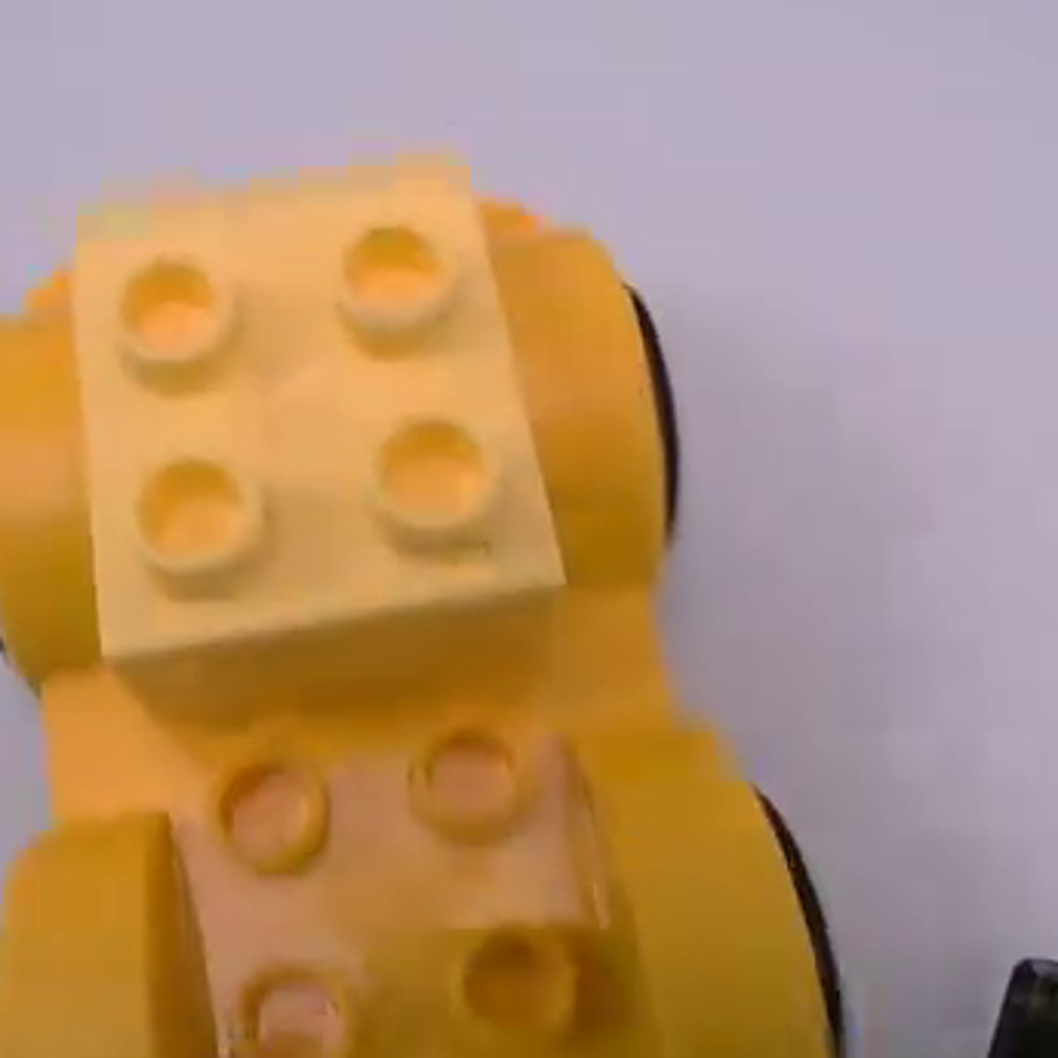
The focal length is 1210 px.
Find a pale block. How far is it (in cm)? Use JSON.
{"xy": [318, 398], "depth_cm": 8.9}
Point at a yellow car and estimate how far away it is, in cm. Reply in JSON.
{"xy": [367, 668], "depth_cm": 9.2}
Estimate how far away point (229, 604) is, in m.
0.084
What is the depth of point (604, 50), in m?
0.150
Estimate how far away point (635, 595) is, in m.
0.102
